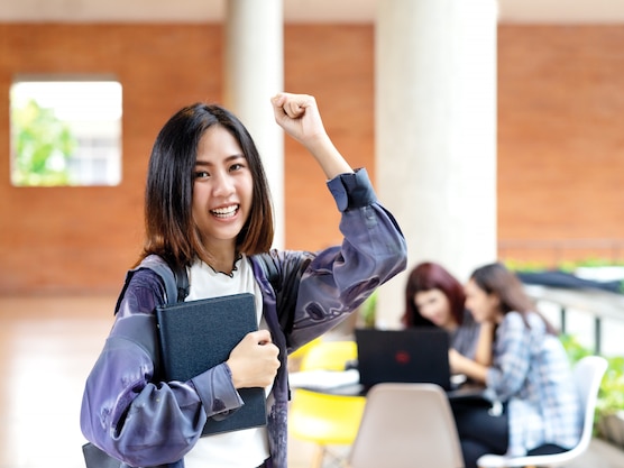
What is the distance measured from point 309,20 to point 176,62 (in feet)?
8.28

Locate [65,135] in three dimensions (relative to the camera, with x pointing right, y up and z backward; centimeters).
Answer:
(-447, 179, -1795)

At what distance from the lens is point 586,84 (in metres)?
18.3

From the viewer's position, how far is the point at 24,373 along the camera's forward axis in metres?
9.54

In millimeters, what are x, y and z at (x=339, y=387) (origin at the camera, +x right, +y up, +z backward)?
(129, -723, -4635)

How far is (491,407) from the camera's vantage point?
4.71 meters

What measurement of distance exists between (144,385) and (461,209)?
5.08 m

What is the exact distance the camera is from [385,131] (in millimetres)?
6596

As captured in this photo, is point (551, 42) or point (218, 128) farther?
point (551, 42)

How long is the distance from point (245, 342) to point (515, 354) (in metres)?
3.34

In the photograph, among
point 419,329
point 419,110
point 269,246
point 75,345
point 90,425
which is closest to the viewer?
point 90,425

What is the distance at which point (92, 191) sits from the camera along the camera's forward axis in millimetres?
17863

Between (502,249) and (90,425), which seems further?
(502,249)

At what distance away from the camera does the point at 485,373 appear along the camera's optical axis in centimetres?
466

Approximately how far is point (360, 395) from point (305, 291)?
2.91 meters

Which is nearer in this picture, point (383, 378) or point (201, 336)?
point (201, 336)

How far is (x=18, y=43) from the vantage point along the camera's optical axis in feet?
58.0

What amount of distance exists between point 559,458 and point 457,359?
662 millimetres

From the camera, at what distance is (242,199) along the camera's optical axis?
1.50 meters

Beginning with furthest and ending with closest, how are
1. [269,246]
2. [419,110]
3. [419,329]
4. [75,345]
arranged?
1. [75,345]
2. [419,110]
3. [419,329]
4. [269,246]

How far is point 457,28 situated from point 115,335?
5.12m

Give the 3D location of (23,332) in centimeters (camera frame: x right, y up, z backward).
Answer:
(-363, -124, -1245)

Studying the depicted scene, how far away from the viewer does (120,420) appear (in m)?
1.30
